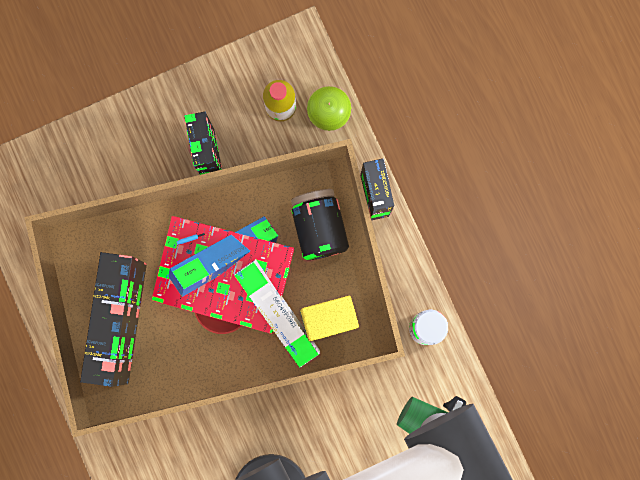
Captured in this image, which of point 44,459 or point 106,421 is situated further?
point 44,459

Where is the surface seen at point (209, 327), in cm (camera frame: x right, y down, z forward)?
(-20.5, 16.2, 216.8)

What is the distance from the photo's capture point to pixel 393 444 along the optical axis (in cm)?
216.6

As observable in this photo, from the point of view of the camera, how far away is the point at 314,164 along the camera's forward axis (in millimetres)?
2213

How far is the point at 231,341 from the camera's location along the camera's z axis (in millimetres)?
2182

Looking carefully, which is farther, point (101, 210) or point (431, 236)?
point (431, 236)

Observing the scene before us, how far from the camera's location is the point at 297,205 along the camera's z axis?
213.4cm

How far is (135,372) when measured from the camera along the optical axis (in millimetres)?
2176

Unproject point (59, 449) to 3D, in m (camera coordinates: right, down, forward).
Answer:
(-0.677, 0.545, 3.040)

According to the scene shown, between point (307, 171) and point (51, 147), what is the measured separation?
488 mm

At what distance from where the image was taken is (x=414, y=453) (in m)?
1.51

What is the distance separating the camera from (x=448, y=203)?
3099 mm

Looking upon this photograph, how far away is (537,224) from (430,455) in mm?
1673

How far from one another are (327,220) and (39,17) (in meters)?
1.41

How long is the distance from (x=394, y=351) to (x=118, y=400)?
52.0 cm

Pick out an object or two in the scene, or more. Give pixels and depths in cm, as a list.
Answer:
- box [377, 189]: 204.3 cm

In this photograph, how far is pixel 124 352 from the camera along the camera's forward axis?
2081 millimetres
